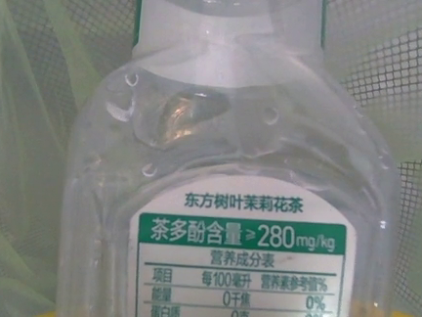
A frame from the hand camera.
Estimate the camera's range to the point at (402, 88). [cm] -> 14.7 cm
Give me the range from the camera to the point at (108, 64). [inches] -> 7.8 in
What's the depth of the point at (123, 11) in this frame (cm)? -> 17.8 cm
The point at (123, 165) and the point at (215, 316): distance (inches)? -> 1.1 in
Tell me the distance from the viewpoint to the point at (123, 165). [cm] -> 6.2 cm
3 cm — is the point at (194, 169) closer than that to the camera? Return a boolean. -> false
